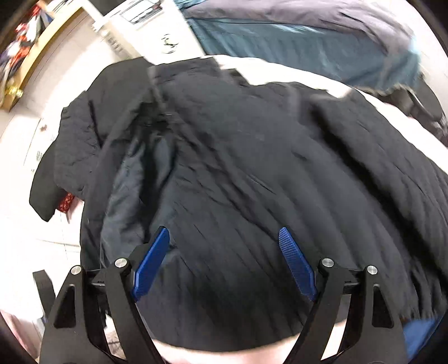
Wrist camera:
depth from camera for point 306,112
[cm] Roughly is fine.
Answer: I'd estimate 18 centimeters.
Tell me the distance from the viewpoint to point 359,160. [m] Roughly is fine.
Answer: Approximately 0.13 meters.
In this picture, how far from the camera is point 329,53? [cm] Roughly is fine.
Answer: Roughly 47 centimeters.
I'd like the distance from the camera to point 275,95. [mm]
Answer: Roughly 196 millimeters.
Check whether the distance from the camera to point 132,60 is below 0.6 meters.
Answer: Yes.
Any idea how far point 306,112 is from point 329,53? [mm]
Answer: Looks like 643 millimeters.
